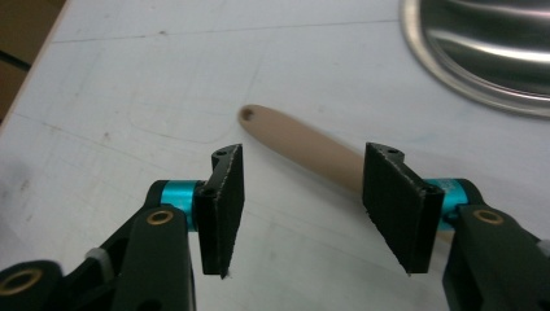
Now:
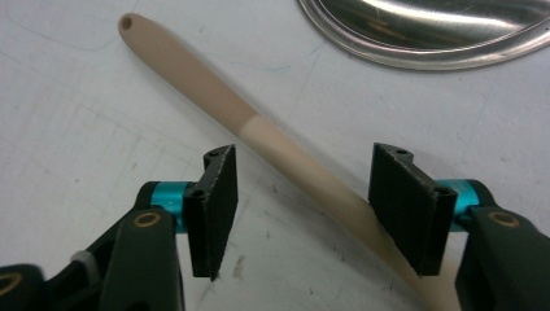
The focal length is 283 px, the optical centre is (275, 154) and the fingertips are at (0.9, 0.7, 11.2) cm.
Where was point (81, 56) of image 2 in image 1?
[199, 149]
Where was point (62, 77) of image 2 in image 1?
[183, 170]
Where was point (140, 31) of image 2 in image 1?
[263, 120]
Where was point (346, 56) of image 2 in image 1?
[504, 115]
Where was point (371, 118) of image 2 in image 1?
out of view
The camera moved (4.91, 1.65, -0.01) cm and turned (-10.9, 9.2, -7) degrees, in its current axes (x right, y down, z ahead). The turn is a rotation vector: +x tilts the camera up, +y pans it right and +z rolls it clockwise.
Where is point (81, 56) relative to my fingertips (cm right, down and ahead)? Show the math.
Same point in image 1: (199, 149)
Lens distortion: small
With the camera's turn undone = (199, 149) rotated by (10.9, -9.2, 7) degrees = (150, 79)
Parallax in x = 150 − 81 = 69 px
Pixels from centre = 150 − 275 = -125 px
Depth = (focal length × move right − pixels from centre × move ahead) ÷ parallax = (283 × 4.91 − (-125) × (-0.01)) ÷ 69 = (1389.53 − 1.25) ÷ 69 = 1388.28 ÷ 69 = 20.1 cm
Right of the camera ≈ -14.0 cm
Down from the camera ≈ -7.1 cm
Offset = (right, down, depth) − fingertips = (-14.0, -7.1, 20.1) − (0.9, 0.7, 11.2) = (-14.9, -7.8, 8.9) cm
Between the fingers? no
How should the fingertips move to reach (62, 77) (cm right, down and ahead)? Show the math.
Same point in image 1: (183, 170)
Lens distortion: small
With the camera's turn undone = (183, 170) rotated by (10.9, -9.2, 7) degrees = (130, 100)
Parallax in x = 130 − 62 = 68 px
Pixels from centre = 130 − 275 = -145 px
Depth = (focal length × move right − pixels from centre × move ahead) ÷ parallax = (283 × 4.91 − (-145) × (-0.01)) ÷ 68 = (1389.53 − 1.45) ÷ 68 = 1388.08 ÷ 68 = 20.4 cm
Right of the camera ≈ -15.5 cm
Down from the camera ≈ -5.7 cm
Offset = (right, down, depth) − fingertips = (-15.5, -5.7, 20.4) − (0.9, 0.7, 11.2) = (-16.4, -6.4, 9.2) cm
Between the fingers? no
